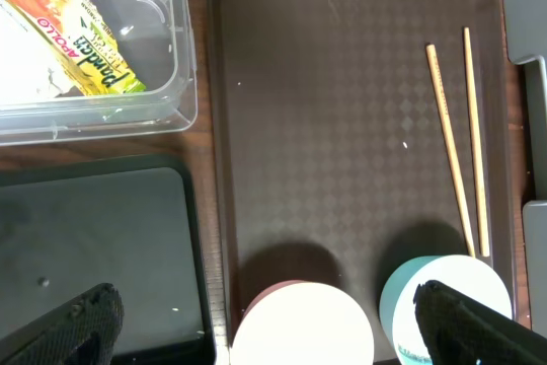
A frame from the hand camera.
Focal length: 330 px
As seen in the frame, should the black tray located at (x=88, y=223) be carried up or down to reach the snack wrapper? Answer: up
How should the gripper move laterally to back off from the black tray located at (x=88, y=223): to the right or to the left? Answer: right
Tell me: right or left, which direction moves the gripper toward the snack wrapper? Answer: left
